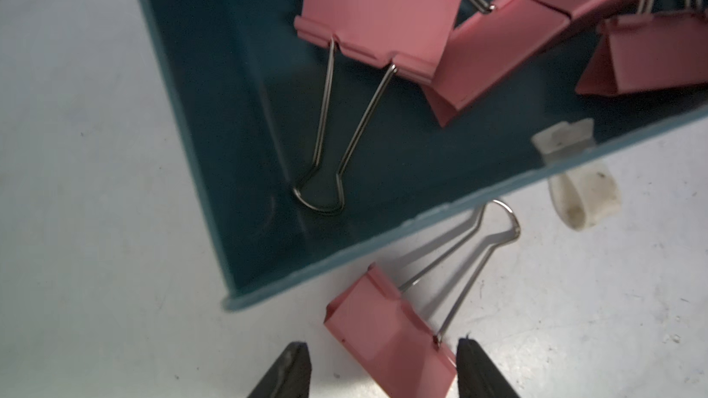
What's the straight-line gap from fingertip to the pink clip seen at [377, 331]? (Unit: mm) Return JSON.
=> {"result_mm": 6}
